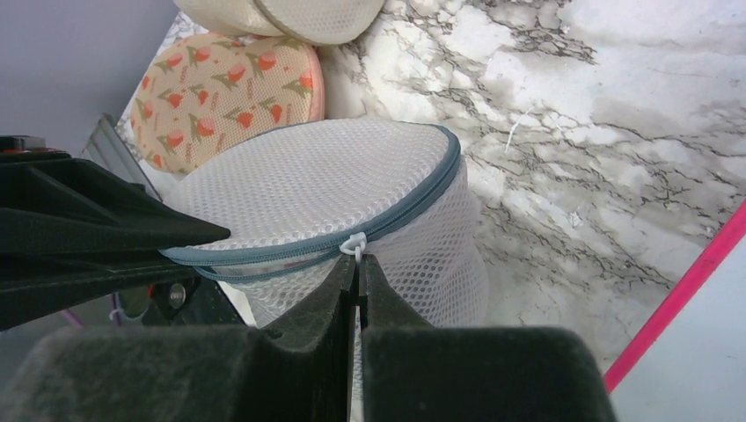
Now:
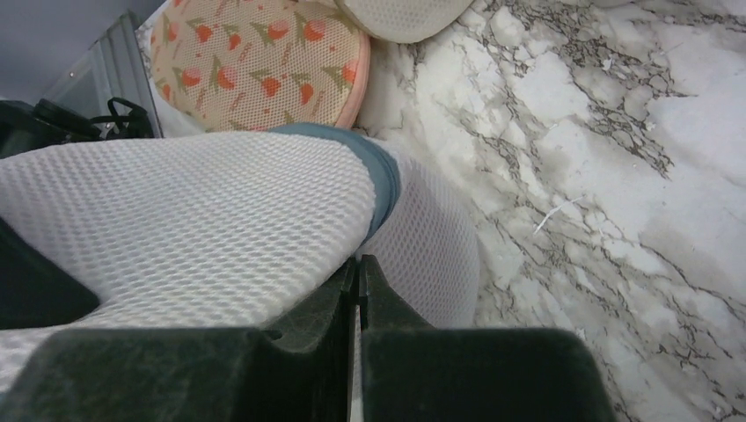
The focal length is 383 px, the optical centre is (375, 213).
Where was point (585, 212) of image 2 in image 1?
[540, 117]
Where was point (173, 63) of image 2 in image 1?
[156, 134]
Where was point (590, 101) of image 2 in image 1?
[511, 30]
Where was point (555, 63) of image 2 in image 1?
[472, 12]
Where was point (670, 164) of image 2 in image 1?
[593, 52]
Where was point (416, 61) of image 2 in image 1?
[360, 56]
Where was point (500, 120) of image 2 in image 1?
[444, 73]
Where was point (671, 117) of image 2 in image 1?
[580, 15]
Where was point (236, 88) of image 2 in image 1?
[216, 132]
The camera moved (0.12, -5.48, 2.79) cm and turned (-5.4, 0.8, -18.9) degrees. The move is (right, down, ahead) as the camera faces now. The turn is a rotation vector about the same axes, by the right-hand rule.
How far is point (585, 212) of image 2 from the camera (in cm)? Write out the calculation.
Same point in image 1: (540, 117)
Lens distortion: small
Without the rotation = (540, 117) rotated by (5.4, -0.8, 18.9) degrees = (566, 139)
Parallax in y = 139 - 212 = -73 px
Pixels from centre = 139 - 213 = -74 px
Depth = (focal length × move down - pixels from centre × move ahead) / parallax = (383 × (-5.48) - (-74) × 2.79) / (-73) = (-2098.84 - (-206.46)) / (-73) = -1892.38 / (-73) = 25.9 cm
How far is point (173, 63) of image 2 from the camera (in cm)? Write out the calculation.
Same point in image 1: (156, 134)
Lens distortion: small
Without the rotation = (156, 134) rotated by (5.4, -0.8, 18.9) degrees = (187, 24)
Parallax in y = 24 - 63 = -39 px
Pixels from centre = 24 - 213 = -189 px
Depth = (focal length × move down - pixels from centre × move ahead) / parallax = (383 × (-5.48) - (-189) × 2.79) / (-39) = (-2098.84 - (-527.31)) / (-39) = -1571.53 / (-39) = 40.3 cm
